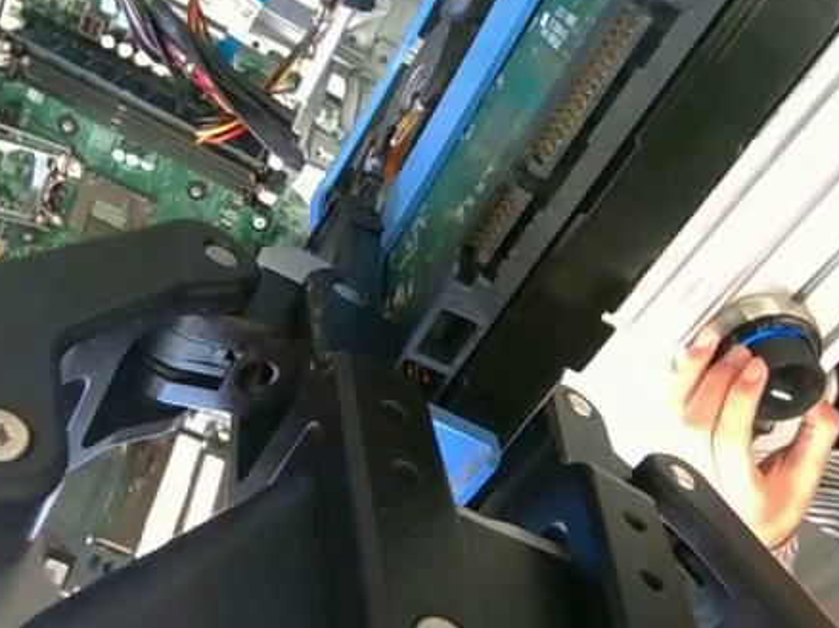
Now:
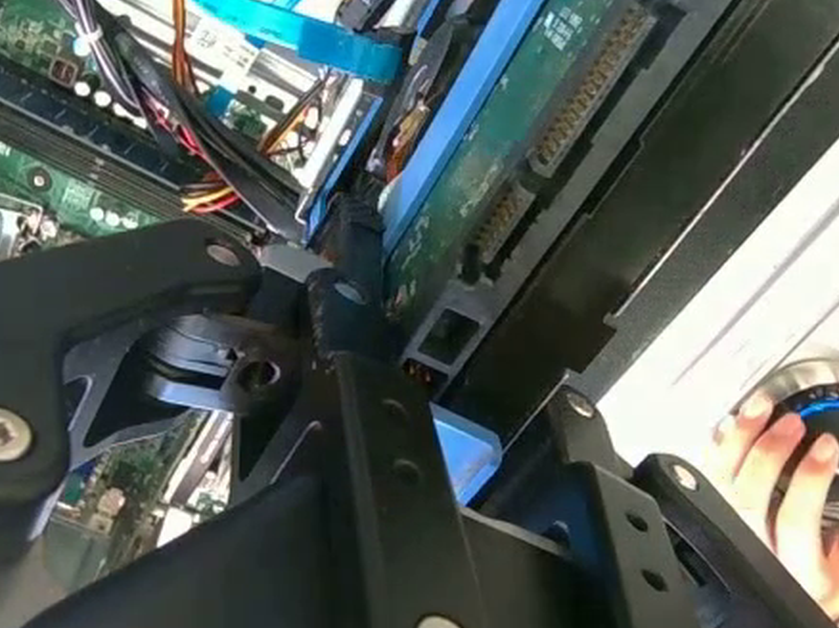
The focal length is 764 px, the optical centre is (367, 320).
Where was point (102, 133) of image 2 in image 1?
[125, 80]
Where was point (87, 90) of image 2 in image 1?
[112, 43]
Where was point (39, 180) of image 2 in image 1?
[67, 126]
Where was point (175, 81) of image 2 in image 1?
[190, 30]
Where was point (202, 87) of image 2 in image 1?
[213, 39]
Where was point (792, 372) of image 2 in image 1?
[740, 306]
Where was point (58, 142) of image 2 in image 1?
[86, 89]
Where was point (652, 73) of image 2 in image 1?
moved
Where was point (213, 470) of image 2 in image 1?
hidden
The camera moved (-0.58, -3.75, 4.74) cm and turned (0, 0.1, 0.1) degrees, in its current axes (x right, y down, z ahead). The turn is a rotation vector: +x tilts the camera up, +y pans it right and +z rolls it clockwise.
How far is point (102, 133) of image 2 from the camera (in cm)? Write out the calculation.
In image 1: (125, 80)
Lens distortion: small
Without the rotation = (125, 80) rotated by (0, -0.1, -0.1) degrees = (123, 80)
Shift in y = 80 − 133 = -53 px
Pixels from centre = 80 − 320 = -240 px
Depth = (focal length × move down − pixels from centre × move ahead) ÷ shift = (764 × (-3.75) − (-240) × 4.74) ÷ (-53) = (-2865 − (-1137.6)) ÷ (-53) = -1727.4 ÷ (-53) = 32.6 cm
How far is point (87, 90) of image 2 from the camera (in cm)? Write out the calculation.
In image 1: (112, 43)
Lens distortion: small
Without the rotation = (112, 43) rotated by (0, -0.1, -0.1) degrees = (110, 43)
Shift in y = 43 − 90 = -47 px
Pixels from centre = 43 − 320 = -277 px
Depth = (focal length × move down − pixels from centre × move ahead) ÷ shift = (764 × (-3.75) − (-277) × 4.74) ÷ (-47) = (-2865 − (-1312.98)) ÷ (-47) = -1552.02 ÷ (-47) = 33.0 cm
